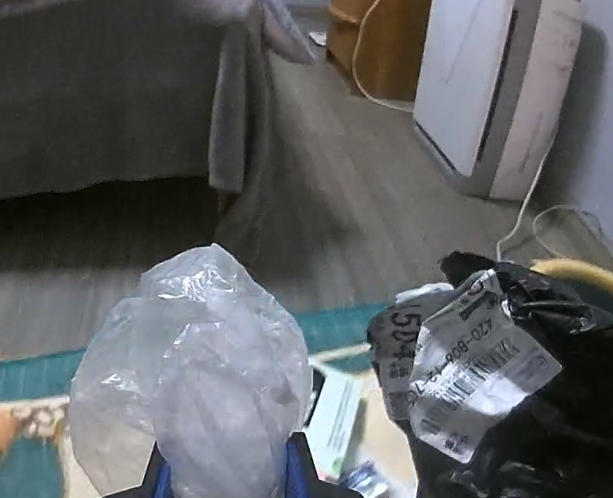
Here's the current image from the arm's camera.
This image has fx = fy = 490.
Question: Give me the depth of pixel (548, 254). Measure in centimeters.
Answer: Approximately 103.4 cm

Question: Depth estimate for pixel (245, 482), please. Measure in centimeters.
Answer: Approximately 10.0 cm

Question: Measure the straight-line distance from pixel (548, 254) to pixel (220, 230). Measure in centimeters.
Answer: Approximately 74.0 cm

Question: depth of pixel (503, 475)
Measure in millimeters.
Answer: Approximately 161 mm

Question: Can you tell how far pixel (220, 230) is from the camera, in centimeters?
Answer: Approximately 83.7 cm

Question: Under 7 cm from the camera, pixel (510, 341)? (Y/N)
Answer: N

